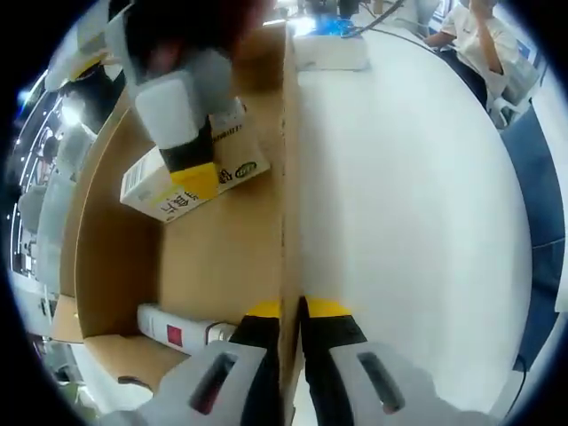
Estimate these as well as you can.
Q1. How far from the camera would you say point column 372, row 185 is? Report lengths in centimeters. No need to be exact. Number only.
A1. 14

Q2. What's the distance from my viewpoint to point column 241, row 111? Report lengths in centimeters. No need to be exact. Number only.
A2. 10

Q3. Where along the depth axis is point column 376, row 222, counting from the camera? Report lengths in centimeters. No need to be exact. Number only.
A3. 13

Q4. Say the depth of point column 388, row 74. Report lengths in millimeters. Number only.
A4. 182

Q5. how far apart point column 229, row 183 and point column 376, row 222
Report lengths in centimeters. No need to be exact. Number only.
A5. 12

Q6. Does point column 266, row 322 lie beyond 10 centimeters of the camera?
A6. nope

